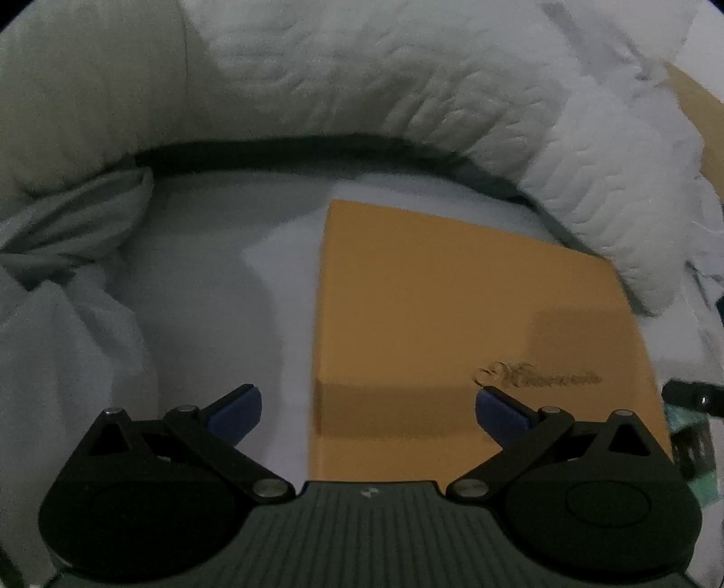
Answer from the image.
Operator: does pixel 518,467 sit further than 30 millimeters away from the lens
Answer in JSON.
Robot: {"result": true}
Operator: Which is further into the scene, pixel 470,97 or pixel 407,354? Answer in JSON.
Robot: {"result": "pixel 470,97"}
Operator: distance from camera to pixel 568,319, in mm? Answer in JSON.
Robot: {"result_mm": 217}
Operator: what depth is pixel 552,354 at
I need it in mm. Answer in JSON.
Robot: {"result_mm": 197}
